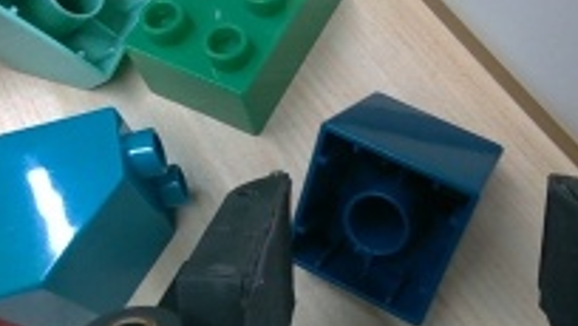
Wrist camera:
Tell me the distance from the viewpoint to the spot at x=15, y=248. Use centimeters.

About 11cm.

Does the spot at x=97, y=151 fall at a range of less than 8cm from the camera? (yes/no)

No.

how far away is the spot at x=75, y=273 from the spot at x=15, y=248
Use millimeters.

About 11mm.

